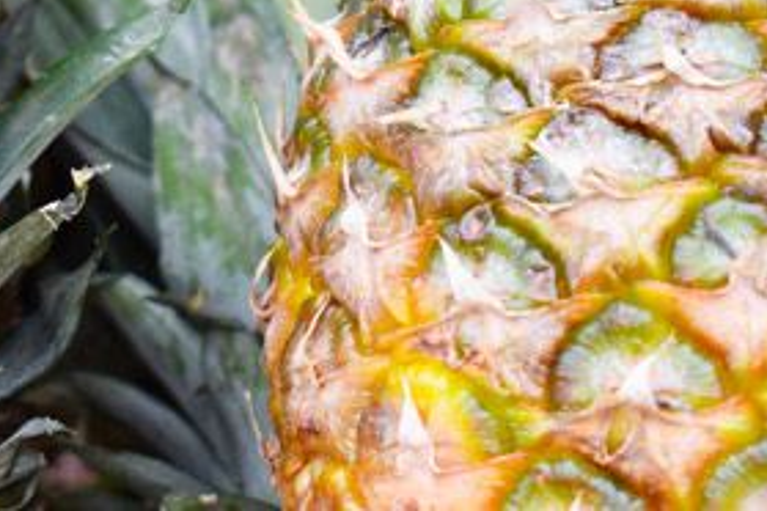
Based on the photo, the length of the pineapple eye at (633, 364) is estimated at 0.025 meters.
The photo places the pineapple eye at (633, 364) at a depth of 0.485 meters.
